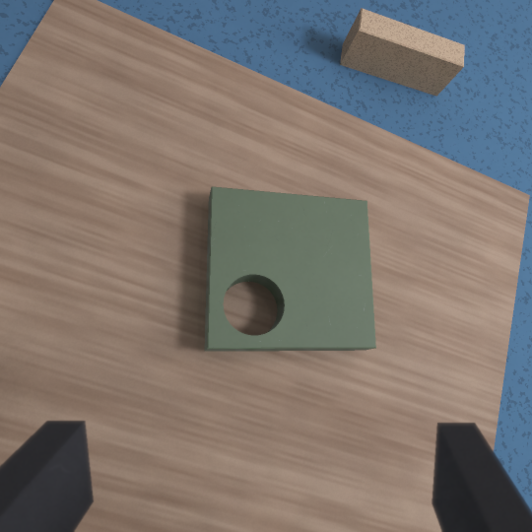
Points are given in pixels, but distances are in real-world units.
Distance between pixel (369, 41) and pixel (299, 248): 15 centimetres
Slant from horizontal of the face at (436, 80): 90 deg
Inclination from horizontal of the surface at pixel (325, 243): 0 deg
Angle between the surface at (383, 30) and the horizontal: 0 deg
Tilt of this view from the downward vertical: 18 deg
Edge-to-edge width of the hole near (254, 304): 3 centimetres
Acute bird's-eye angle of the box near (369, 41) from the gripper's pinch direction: 7 deg
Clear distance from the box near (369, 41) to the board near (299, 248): 10 centimetres
